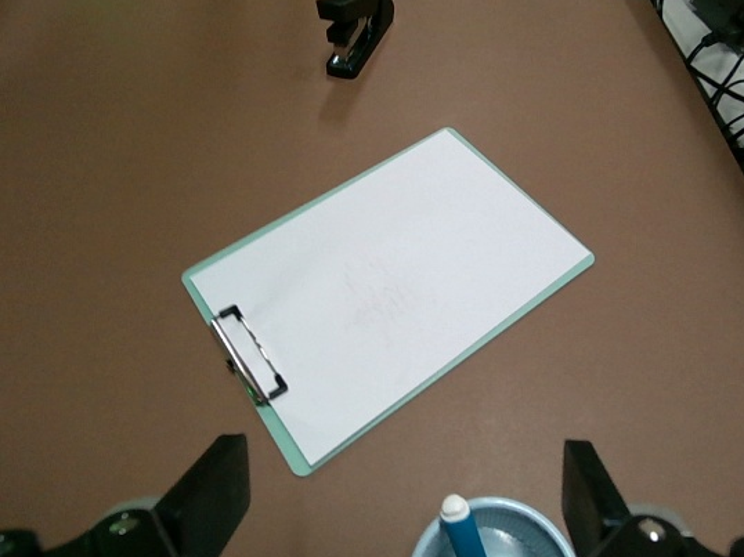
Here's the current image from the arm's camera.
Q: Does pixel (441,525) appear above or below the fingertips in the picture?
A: below
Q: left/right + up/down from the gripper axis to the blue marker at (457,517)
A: 2 cm right, 8 cm down
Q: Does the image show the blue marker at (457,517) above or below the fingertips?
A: below
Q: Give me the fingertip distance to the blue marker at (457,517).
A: approximately 12 cm
